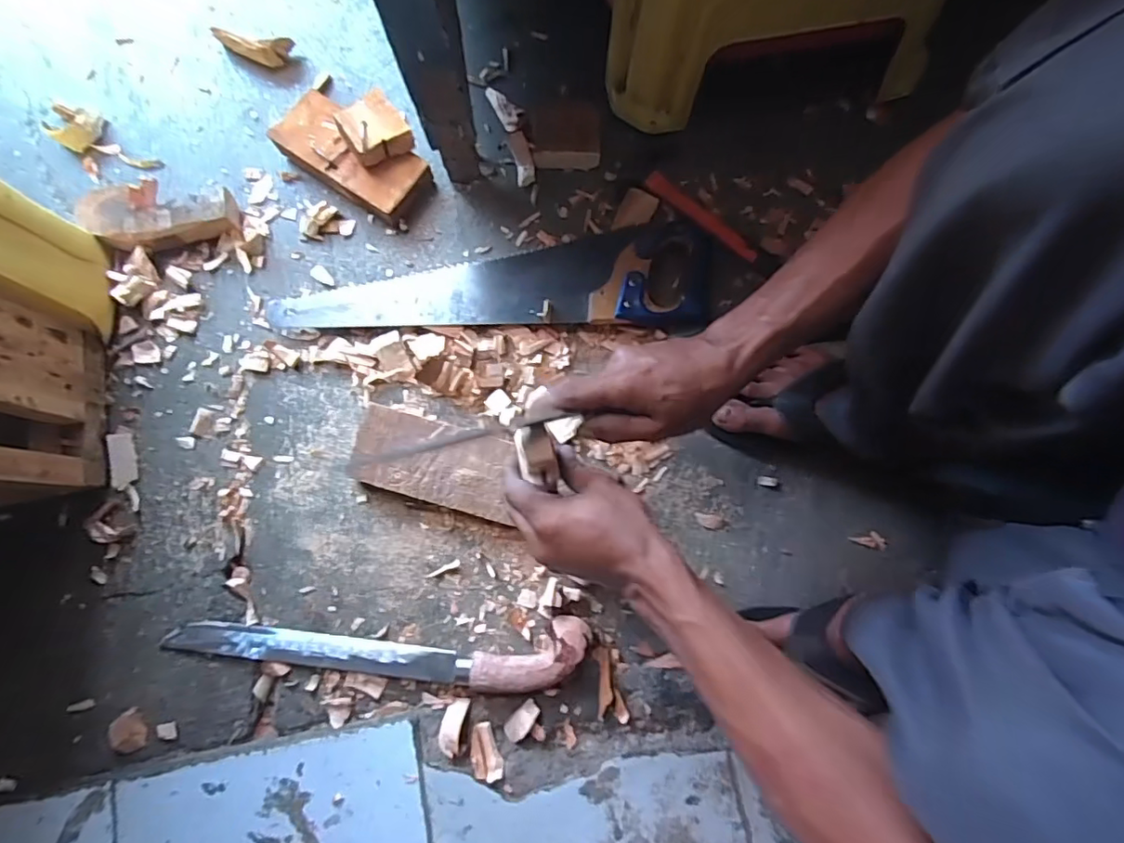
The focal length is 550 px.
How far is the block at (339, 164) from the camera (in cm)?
64.1
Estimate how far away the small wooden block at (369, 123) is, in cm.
61.7
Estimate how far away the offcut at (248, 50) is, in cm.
67.8
